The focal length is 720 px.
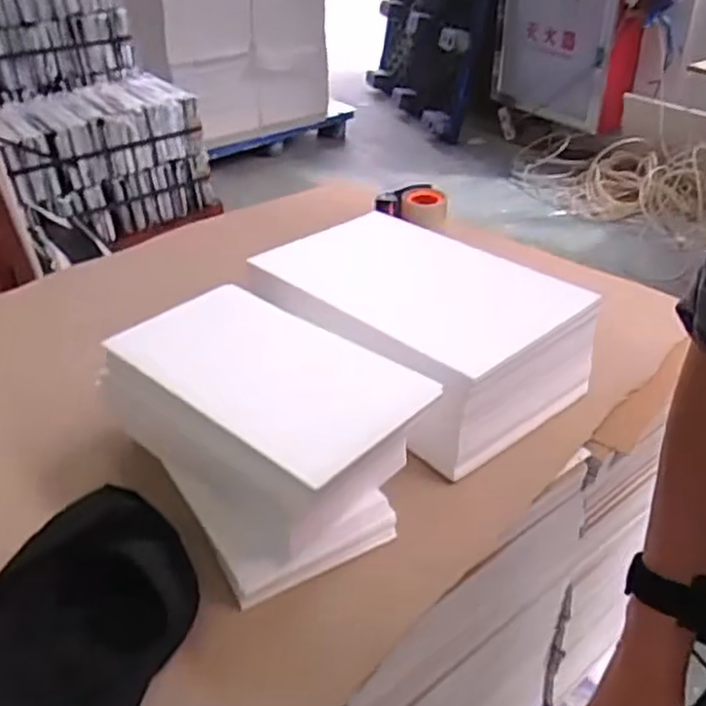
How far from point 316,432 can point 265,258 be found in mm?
455

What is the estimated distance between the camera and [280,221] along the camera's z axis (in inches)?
60.28

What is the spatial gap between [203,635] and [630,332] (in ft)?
2.936

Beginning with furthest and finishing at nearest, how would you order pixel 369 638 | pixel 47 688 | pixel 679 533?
pixel 369 638 > pixel 47 688 > pixel 679 533

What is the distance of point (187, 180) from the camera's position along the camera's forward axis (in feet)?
8.765

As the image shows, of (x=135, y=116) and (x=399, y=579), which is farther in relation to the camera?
(x=135, y=116)

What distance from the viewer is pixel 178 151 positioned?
256.4cm

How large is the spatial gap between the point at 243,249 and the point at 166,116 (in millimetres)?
1245

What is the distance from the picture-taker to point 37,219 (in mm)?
2139

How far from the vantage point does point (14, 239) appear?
6.170 feet

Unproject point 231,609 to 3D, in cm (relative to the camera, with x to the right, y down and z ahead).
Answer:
(-11.2, 23.7, 70.1)

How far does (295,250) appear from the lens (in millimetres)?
1087

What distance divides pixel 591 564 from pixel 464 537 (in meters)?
0.289

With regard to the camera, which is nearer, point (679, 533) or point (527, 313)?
point (679, 533)

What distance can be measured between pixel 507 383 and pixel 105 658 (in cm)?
48.0

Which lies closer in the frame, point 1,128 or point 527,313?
point 527,313

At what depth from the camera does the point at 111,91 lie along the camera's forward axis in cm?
265.0

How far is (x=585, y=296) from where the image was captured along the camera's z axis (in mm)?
935

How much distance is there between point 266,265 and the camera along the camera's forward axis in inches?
41.41

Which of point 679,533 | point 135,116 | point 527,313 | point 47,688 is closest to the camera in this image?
point 679,533

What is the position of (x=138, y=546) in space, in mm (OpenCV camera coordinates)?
(-200, 180, 706)

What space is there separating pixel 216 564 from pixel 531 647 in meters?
0.526

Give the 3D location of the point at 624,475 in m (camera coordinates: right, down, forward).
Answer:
(0.353, 0.157, 0.927)
